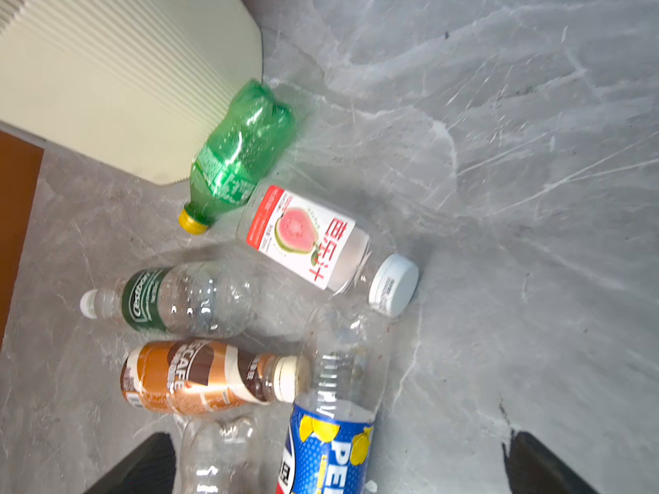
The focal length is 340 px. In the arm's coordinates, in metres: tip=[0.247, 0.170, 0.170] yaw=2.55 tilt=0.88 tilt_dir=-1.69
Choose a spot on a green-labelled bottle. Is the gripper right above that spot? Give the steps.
Green-labelled bottle: at (251, 136)
Where the gripper would land: (450, 397)
Error right in the picture ≈ -0.146 m
Error up in the picture ≈ 0.209 m
Picture right, in the arm's axes = (cos(yaw), sin(yaw)) = (cos(2.55), sin(2.55)) = (-0.830, 0.558)
Picture up, in the arm's axes = (-sin(yaw), cos(yaw)) = (-0.558, -0.830)
Move = error right * picture right + error up * picture up = -0.146 * (-0.830, 0.558) + 0.209 * (-0.558, -0.830) = (0.005, -0.255) m
Target = tip + move = (0.247, 0.170) + (0.005, -0.255) = (0.252, -0.085) m
Distance to move = sqrt(0.005^2 + (-0.255)^2) = 0.255 m
Lined up (within 0.02 m)? 0.255 >= 0.02, so no
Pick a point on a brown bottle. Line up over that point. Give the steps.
Brown bottle: at (194, 375)
Where the gripper would land: (450, 397)
Error right in the picture ≈ -0.185 m
Error up in the picture ≈ 0.014 m
Picture right, in the arm's axes = (cos(yaw), sin(yaw)) = (cos(2.55), sin(2.55)) = (-0.830, 0.558)
Picture up, in the arm's axes = (-sin(yaw), cos(yaw)) = (-0.558, -0.830)
Move = error right * picture right + error up * picture up = -0.185 * (-0.830, 0.558) + 0.014 * (-0.558, -0.830) = (0.146, -0.115) m
Target = tip + move = (0.247, 0.170) + (0.146, -0.115) = (0.393, 0.055) m
Distance to move = sqrt(0.146^2 + (-0.115)^2) = 0.186 m
Lined up before moving (within 0.02 m)? 0.186 >= 0.02, so no
